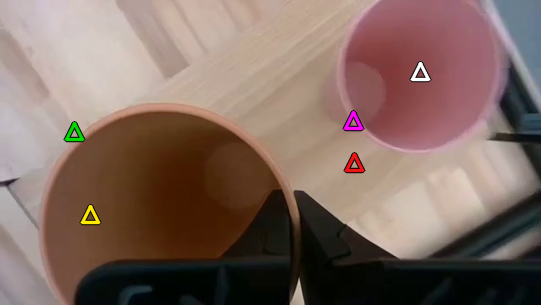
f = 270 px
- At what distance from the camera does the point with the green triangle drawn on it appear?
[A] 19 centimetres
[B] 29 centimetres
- [B]
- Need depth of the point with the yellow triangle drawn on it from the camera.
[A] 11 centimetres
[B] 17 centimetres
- [A]
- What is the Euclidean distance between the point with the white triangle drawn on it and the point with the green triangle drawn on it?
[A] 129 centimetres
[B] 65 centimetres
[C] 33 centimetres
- [C]
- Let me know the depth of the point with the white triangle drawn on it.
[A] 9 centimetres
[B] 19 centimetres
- [B]
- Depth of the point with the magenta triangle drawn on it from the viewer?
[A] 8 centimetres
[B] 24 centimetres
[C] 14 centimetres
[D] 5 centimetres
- [C]
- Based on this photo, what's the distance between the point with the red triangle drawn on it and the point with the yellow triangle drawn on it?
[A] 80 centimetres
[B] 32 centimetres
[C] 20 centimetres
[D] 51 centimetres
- [C]
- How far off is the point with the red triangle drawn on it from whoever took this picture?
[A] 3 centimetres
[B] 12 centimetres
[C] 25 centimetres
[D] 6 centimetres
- [C]
